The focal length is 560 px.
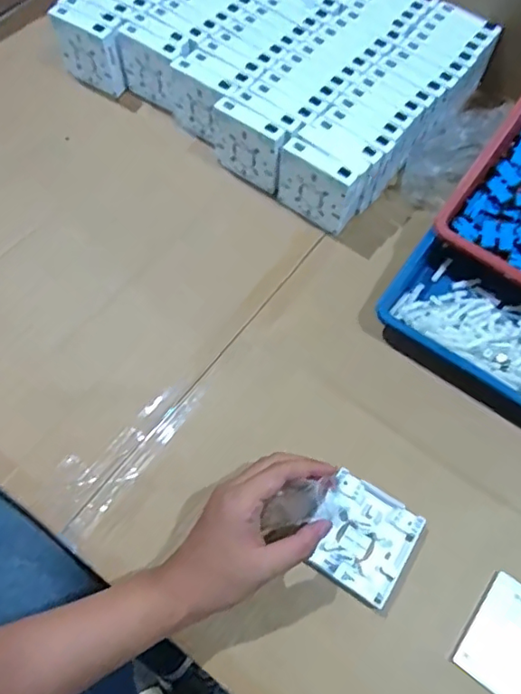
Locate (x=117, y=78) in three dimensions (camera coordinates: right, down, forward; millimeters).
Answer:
(-190, -357, 740)

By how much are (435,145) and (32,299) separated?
51.9 centimetres

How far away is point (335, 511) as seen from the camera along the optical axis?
0.50 m

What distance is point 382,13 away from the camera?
2.312 feet

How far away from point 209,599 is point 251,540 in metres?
0.05

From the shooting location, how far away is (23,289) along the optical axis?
2.053ft

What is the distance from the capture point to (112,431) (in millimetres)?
536

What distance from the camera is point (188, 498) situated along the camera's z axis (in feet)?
1.70

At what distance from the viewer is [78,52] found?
726mm

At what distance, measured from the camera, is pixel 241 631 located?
1.501ft

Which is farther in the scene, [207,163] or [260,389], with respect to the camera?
[207,163]

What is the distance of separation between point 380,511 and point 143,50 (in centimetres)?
60.3

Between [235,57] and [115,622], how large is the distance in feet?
2.00

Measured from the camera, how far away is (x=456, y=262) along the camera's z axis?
24.03 inches

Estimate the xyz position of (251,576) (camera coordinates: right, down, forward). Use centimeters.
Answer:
(-0.7, 17.6, 42.8)

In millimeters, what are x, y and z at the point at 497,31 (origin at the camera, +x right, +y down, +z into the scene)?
(291, -387, 684)

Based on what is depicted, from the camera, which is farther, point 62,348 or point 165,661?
point 165,661

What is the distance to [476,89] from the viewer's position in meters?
0.77

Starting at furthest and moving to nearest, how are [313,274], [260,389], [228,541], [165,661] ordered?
[165,661], [313,274], [260,389], [228,541]

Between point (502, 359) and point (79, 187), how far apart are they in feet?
1.73

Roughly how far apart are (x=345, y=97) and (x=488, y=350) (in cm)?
32.8

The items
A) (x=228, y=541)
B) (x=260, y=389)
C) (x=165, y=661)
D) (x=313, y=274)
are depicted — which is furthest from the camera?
(x=165, y=661)

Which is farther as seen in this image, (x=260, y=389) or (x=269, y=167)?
(x=269, y=167)
